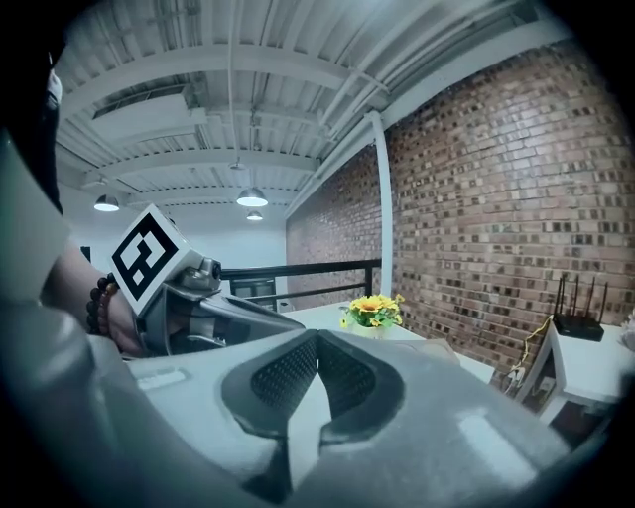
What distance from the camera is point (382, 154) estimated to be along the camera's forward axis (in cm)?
117.5

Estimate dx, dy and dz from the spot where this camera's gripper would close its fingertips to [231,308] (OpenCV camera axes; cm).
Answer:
(-6.8, -0.7, 0.9)

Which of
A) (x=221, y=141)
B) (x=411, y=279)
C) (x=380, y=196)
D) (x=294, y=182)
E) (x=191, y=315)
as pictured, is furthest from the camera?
(x=294, y=182)

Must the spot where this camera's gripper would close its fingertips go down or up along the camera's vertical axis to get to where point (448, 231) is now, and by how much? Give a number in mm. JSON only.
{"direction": "up", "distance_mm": 214}

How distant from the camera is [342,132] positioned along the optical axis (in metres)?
1.83

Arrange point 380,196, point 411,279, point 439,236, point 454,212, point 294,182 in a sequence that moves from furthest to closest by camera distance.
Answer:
point 294,182, point 380,196, point 411,279, point 439,236, point 454,212

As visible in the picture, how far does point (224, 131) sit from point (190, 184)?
247.2cm

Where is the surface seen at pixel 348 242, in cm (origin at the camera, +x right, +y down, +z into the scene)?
(41.0, -16.5, 205.3)

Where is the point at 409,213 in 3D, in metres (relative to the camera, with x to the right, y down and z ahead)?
(0.779, -0.352, 1.166)

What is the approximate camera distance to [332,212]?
2.44 m

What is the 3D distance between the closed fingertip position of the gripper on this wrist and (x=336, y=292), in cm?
234.5

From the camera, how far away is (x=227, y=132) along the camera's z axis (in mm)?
1739

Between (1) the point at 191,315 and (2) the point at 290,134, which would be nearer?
(1) the point at 191,315

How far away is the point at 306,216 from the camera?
3.69 meters

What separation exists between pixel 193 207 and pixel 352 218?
5468 millimetres

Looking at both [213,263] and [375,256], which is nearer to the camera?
[213,263]

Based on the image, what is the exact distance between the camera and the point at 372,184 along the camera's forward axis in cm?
155.5

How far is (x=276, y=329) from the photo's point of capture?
0.12 m

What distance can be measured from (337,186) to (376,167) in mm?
861

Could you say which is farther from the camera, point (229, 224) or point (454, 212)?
point (229, 224)

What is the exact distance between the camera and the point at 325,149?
2457mm

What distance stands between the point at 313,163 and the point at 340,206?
131.8 cm

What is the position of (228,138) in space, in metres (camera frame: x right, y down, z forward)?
(-1.484, -1.908, 1.885)

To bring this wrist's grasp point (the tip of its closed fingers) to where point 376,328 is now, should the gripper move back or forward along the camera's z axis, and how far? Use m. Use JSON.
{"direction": "forward", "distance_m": 0.348}

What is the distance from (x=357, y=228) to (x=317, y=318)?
1.41 m

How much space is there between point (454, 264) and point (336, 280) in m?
1.71

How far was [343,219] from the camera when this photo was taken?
213.7cm
